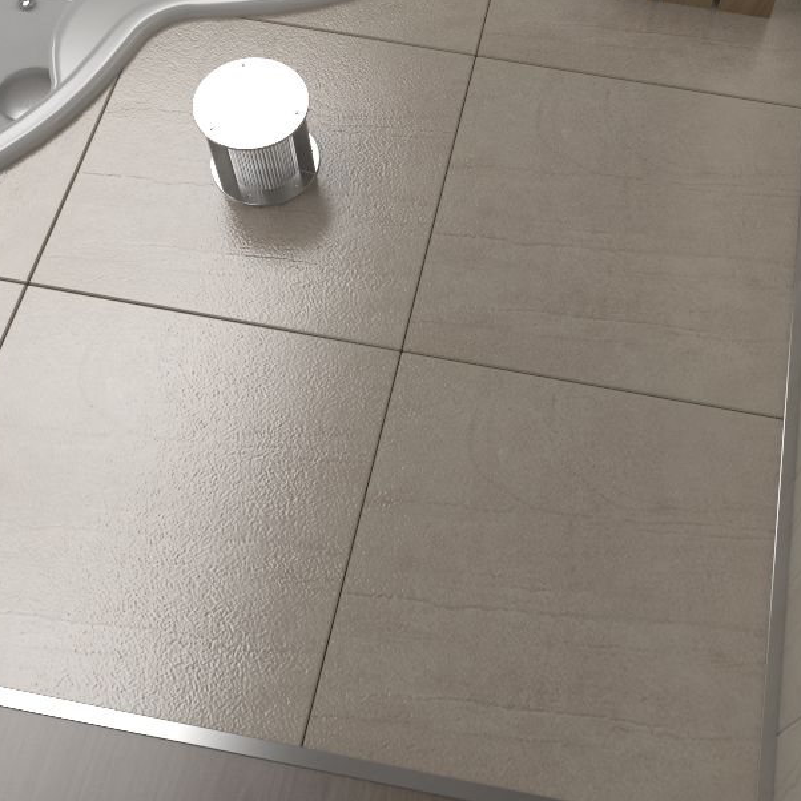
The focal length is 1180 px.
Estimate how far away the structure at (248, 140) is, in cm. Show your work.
Edges: (255, 58), (255, 205)
Real size ≈ 19.8 cm
Apparent size = 205 - 58 = 147 px
Distance = focal length * real size / apparent size = 1180 * 19.8 / 147 = 158.9 cm
